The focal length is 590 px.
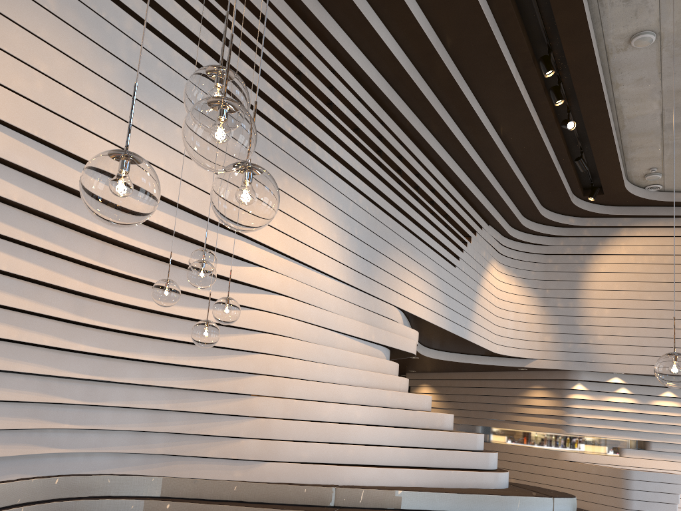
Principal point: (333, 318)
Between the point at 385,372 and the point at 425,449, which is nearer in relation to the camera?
the point at 425,449

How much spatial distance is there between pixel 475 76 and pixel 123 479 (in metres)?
6.08

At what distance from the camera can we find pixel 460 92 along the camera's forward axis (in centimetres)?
733

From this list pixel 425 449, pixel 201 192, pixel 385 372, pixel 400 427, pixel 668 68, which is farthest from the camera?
pixel 668 68

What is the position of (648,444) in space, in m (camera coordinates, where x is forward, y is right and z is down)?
(11.98, 6.44, 2.57)

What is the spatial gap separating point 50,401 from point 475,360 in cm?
928

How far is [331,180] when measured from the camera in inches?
233

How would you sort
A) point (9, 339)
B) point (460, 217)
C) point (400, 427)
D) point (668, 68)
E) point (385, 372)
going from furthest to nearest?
point (460, 217), point (668, 68), point (385, 372), point (400, 427), point (9, 339)

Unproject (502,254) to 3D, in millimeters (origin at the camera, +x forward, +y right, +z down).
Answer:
(11670, 3359, -1282)

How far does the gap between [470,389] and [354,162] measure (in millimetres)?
9069

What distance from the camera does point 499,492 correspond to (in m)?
5.57

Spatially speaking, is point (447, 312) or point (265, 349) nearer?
point (265, 349)

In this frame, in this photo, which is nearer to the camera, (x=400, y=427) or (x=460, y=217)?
(x=400, y=427)

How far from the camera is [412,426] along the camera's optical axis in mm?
5916

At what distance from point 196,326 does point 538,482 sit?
1101cm

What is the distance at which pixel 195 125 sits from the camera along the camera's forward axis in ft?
4.16

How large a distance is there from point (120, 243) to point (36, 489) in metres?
1.84

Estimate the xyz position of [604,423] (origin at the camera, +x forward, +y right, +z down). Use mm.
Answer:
(11893, 5500, 2119)

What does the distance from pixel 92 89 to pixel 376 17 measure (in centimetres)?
356

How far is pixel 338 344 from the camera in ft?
19.7

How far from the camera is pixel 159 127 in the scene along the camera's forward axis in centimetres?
394

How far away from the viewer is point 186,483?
479cm

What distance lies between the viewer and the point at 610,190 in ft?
35.4
